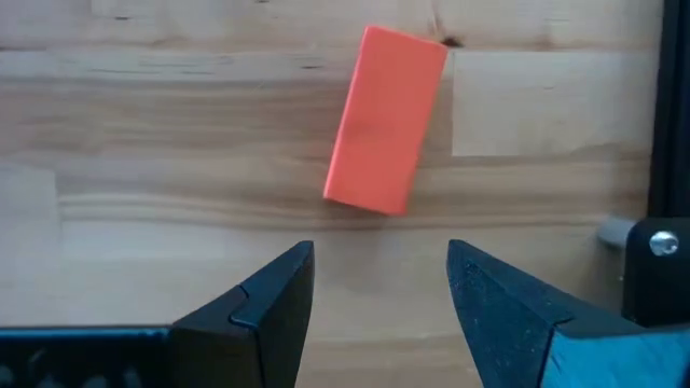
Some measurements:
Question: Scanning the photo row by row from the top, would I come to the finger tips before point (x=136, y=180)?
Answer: no

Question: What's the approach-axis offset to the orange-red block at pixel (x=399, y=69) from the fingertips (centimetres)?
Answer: 3.2 centimetres

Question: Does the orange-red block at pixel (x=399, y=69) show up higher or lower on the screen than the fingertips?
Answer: higher

